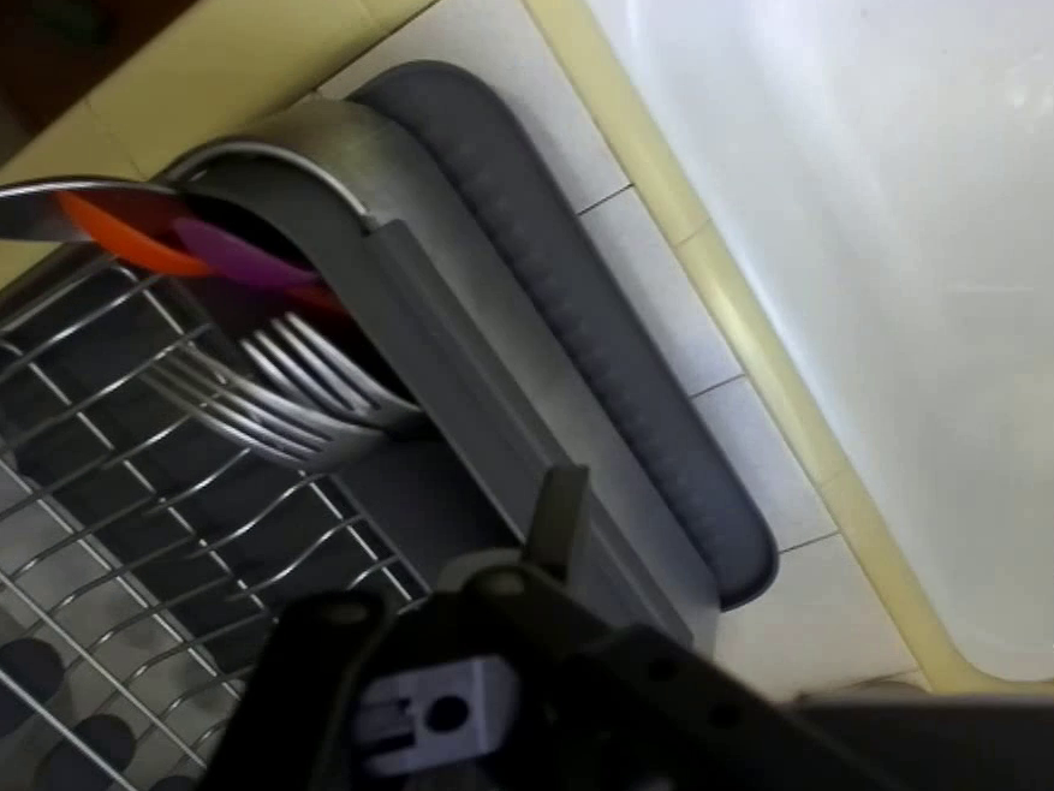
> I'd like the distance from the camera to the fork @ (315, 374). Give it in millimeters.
278 mm.
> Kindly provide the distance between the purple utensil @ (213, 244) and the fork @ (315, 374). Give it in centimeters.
4.8 cm.
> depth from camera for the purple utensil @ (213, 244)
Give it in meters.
0.253 m.
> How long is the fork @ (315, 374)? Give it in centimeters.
5.0 cm.
